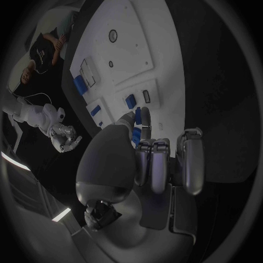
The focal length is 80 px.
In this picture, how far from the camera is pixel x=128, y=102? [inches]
Approx. 6.2 inches

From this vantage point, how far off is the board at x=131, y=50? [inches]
Approx. 4.0 inches

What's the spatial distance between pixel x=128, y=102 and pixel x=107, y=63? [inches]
Approx. 3.7 inches

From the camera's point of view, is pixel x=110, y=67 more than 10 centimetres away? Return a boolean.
True

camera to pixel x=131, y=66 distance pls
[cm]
Approx. 12.1 centimetres

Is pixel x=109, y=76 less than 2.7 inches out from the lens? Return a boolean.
False

